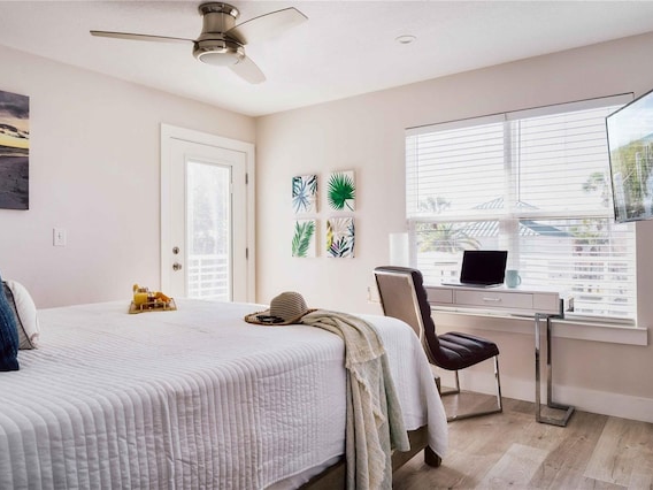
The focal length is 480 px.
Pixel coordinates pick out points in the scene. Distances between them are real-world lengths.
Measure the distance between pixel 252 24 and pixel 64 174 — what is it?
6.35 feet

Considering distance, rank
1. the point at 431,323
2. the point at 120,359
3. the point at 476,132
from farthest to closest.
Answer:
the point at 476,132 → the point at 431,323 → the point at 120,359

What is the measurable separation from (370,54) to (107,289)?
8.44 ft

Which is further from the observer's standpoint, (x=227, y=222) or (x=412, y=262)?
(x=227, y=222)

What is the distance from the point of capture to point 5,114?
120 inches

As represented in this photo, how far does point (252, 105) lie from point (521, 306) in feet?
9.62

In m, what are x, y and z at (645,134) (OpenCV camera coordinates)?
(1.69, -0.59, 2.53)

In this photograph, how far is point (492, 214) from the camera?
3.51m

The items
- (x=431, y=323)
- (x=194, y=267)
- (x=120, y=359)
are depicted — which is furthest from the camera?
(x=194, y=267)

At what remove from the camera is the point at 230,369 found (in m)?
1.43

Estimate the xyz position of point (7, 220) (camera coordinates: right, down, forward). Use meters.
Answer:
(-2.05, -0.16, 3.09)

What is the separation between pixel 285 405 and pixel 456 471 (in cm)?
120

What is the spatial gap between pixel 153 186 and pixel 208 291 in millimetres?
1073

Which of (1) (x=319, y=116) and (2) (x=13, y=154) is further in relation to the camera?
(1) (x=319, y=116)

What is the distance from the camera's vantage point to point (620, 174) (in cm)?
281

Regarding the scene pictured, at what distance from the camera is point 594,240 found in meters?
3.14

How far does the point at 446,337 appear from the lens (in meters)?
3.15

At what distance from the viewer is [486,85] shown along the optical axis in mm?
3533

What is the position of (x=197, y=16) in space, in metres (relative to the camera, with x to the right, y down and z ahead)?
(-0.72, -1.27, 2.68)

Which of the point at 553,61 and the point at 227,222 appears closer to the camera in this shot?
the point at 553,61

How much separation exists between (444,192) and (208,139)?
2.16m

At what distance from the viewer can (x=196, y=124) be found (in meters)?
4.29

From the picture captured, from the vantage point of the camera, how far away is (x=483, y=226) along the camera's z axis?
11.7ft
